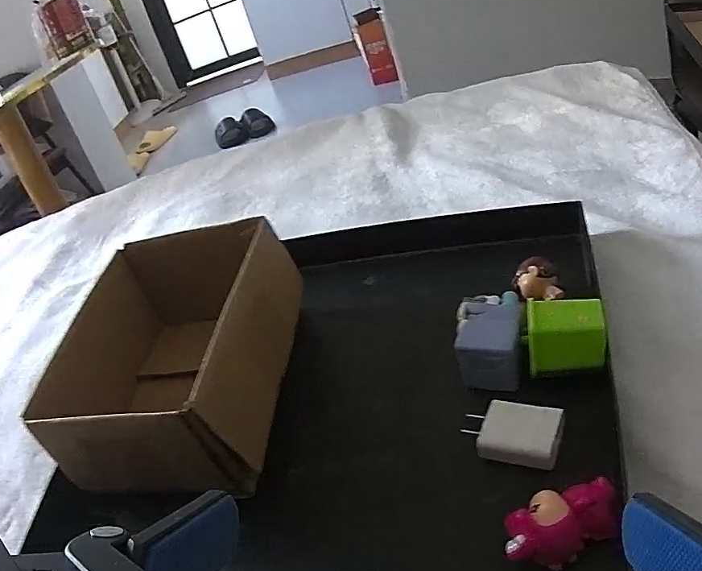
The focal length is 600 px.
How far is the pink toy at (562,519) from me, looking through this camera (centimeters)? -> 27.5 cm from the camera.
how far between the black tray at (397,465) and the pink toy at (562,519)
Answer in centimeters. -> Just about 12.0 cm.
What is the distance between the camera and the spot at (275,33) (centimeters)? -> 286.5 cm from the camera.
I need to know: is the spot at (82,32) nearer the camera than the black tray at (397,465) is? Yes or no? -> no
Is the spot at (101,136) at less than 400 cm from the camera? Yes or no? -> yes
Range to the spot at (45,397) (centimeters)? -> Somewhere near 39.3 cm.
